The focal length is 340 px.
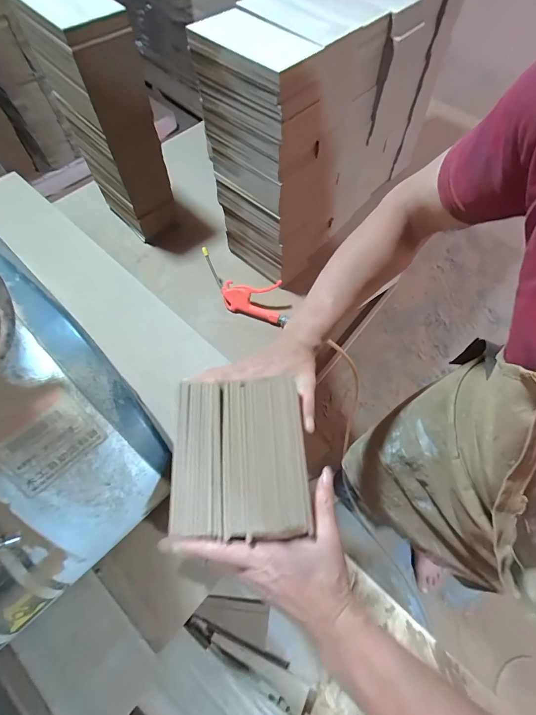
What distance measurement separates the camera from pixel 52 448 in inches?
12.54

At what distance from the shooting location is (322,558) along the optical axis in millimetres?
330

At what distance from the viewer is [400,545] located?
3.861ft

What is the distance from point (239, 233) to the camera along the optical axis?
0.71 meters

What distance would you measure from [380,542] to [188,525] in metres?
1.10

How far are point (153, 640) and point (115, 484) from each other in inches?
7.35

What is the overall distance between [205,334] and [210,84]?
402mm

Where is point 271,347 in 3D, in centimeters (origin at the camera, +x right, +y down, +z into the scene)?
(0.6, -1.4, 45.5)

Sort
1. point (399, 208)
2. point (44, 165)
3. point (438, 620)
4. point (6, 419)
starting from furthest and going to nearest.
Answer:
point (44, 165) > point (438, 620) > point (399, 208) > point (6, 419)

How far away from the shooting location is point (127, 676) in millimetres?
362

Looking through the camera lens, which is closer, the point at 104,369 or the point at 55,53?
the point at 104,369

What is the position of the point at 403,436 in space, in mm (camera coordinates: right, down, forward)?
(253, 146, 620)

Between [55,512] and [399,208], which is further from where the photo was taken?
[399,208]

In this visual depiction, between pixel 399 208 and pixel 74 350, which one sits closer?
pixel 74 350

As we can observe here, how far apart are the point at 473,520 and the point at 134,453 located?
1.575 feet

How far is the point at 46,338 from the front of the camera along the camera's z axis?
1.122ft

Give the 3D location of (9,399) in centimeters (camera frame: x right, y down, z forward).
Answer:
(-23.5, 3.8, 31.7)

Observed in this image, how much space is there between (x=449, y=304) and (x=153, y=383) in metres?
1.56

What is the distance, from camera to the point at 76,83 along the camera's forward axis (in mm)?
521

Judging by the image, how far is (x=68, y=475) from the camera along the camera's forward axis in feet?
1.06

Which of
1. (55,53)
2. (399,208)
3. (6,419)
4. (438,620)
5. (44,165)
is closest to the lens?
(6,419)

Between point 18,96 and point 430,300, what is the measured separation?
216.7 centimetres

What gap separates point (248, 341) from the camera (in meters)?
0.69
